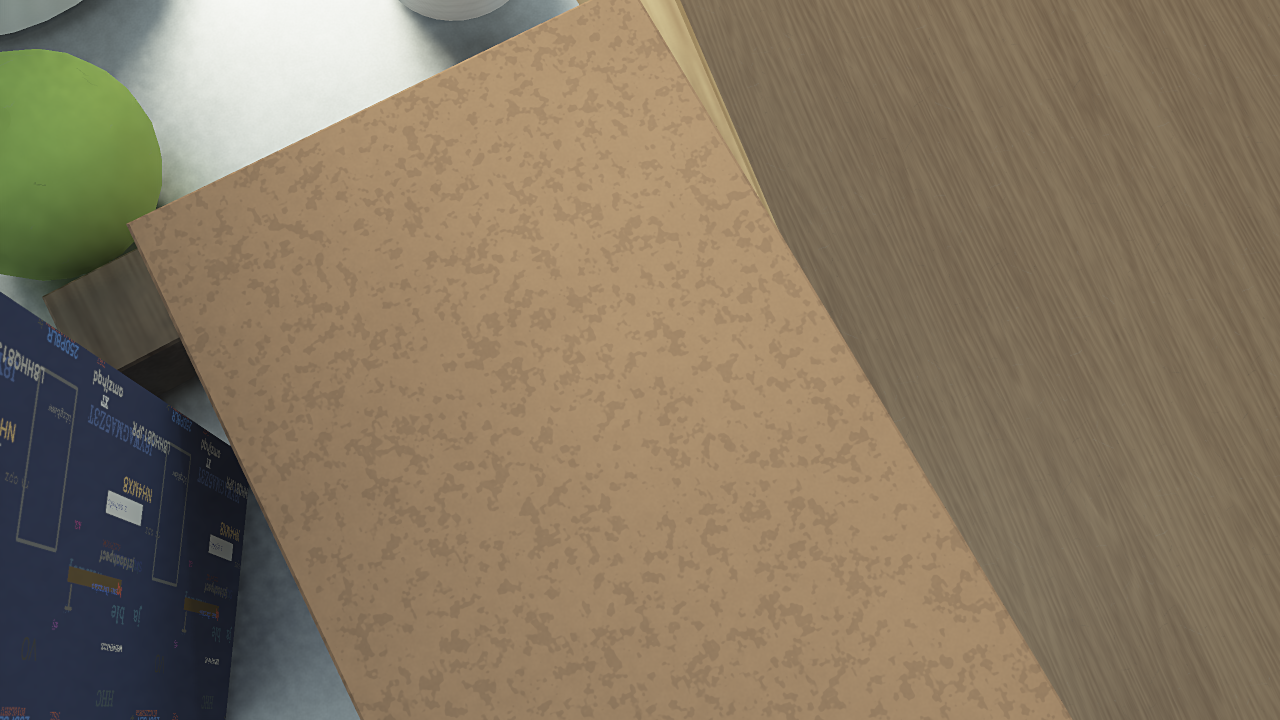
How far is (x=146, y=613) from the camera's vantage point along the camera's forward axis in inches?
12.14

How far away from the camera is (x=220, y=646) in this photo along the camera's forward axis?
1.193 ft

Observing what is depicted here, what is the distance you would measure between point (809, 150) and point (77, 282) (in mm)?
1057

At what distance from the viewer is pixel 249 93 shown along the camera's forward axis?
418 mm

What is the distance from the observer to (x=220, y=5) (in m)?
0.425

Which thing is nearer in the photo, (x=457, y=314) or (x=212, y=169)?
(x=457, y=314)

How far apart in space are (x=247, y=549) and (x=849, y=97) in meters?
1.090

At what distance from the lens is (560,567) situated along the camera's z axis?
0.306 m

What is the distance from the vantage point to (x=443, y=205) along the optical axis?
12.91 inches

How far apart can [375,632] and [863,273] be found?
1070mm

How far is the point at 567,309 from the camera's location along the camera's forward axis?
32.1cm

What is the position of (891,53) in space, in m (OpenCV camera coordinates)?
(0.256, -0.312, 1.386)

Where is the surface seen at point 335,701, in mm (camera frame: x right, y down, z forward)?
(-83, 93, 372)

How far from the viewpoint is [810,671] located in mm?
300

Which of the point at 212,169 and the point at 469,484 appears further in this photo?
the point at 212,169

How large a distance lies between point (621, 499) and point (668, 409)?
0.024m
